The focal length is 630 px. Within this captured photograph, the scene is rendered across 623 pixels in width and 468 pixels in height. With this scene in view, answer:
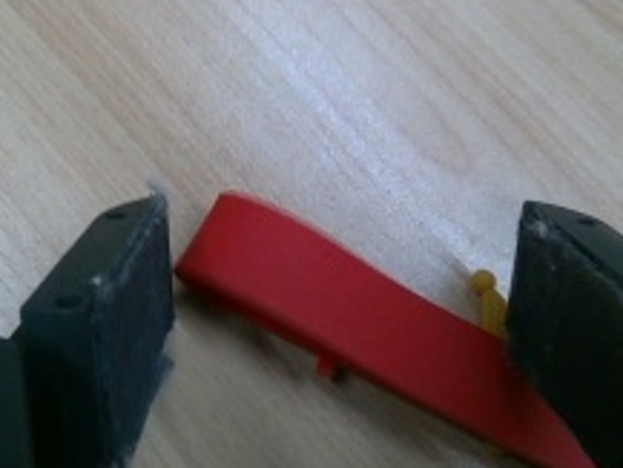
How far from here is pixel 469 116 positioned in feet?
0.405

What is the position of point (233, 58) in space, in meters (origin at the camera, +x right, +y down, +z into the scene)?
(-0.015, -0.035, 0.122)

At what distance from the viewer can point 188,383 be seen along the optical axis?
0.103 meters

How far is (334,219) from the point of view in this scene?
0.114 meters

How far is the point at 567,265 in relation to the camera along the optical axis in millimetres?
80

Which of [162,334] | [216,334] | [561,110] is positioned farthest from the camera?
[561,110]

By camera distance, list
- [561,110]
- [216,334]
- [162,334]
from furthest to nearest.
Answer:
[561,110] → [216,334] → [162,334]

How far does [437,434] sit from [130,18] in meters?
0.097

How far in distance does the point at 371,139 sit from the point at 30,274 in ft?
0.218

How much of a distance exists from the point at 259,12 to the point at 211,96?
0.022 meters

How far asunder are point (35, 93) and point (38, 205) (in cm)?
2.3

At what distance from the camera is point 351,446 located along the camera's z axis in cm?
10.2

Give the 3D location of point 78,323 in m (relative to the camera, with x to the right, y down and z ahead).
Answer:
(-0.024, 0.009, 0.064)

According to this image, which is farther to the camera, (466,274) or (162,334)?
(466,274)

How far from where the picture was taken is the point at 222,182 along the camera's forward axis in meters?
0.114

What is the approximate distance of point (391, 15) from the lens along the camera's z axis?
0.129 metres

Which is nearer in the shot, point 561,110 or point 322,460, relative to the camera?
point 322,460

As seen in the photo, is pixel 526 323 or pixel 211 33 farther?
pixel 211 33

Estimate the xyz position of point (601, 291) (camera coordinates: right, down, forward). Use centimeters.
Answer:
(3.4, 0.7, 7.4)

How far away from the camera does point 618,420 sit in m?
0.071

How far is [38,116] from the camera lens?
0.376 feet

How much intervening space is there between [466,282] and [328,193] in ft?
0.097

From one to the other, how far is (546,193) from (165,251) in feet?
0.241
